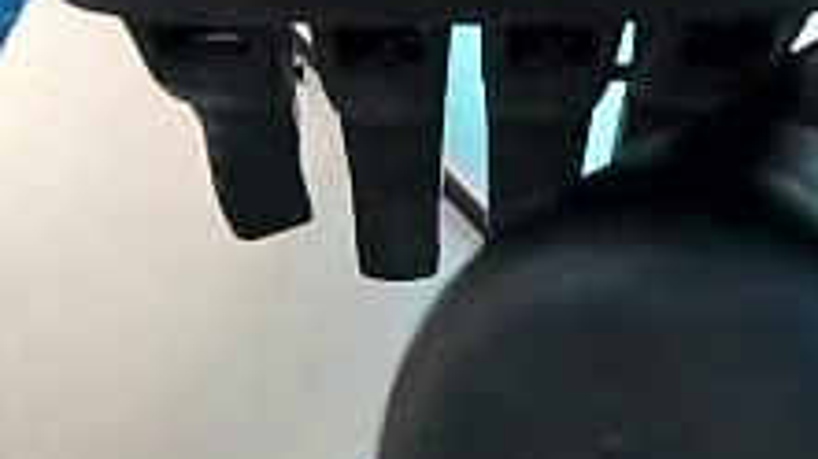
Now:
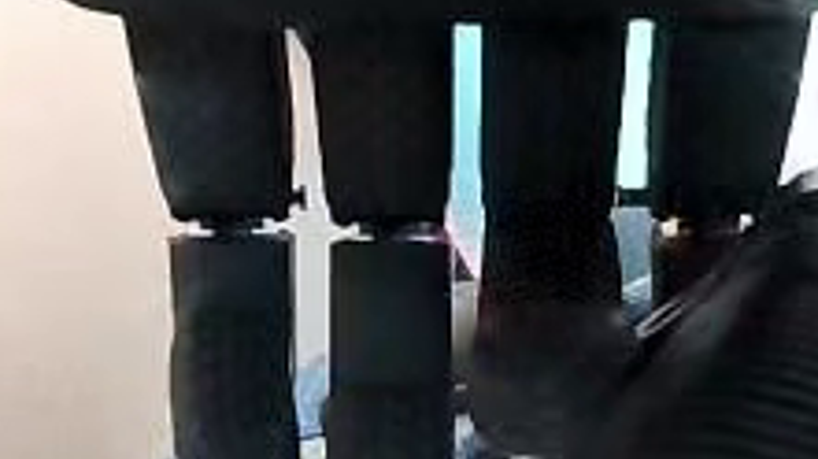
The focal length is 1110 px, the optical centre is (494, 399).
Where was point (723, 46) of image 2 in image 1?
on the gripper
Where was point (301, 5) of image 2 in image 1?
on the gripper
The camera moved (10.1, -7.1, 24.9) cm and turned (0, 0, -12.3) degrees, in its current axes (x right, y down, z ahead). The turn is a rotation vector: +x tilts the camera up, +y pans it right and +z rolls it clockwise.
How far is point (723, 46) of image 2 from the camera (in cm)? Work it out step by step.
In image 1: it moves with the camera, so can't triangulate
Depth ≈ 12.4 cm
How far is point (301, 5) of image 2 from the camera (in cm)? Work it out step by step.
In image 1: it moves with the camera, so can't triangulate
Depth ≈ 7.7 cm
